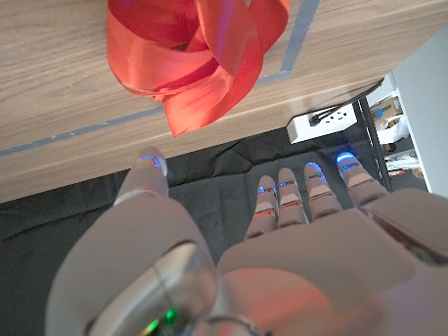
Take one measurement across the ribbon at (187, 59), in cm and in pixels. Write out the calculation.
True span ~ 13.4 cm
Opposite edges: (108, 59), (262, 59)
Apparent span = 262 - 108 = 154 px
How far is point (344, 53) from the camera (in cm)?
28.7
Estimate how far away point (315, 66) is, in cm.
30.1
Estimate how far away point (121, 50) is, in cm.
14.7
